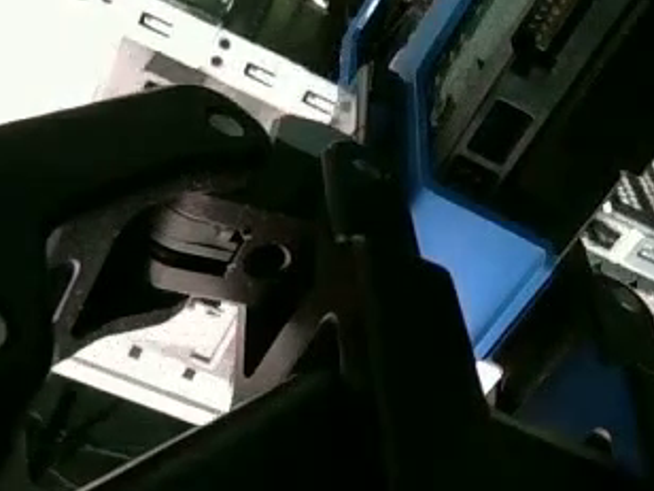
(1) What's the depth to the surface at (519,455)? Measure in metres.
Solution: 0.086
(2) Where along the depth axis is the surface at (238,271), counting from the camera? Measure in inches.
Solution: 4.4
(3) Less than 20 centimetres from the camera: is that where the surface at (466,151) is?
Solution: yep
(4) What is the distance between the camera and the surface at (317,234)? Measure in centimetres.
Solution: 10.9
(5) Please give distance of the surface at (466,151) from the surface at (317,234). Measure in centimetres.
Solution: 3.5
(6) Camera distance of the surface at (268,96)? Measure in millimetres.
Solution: 292
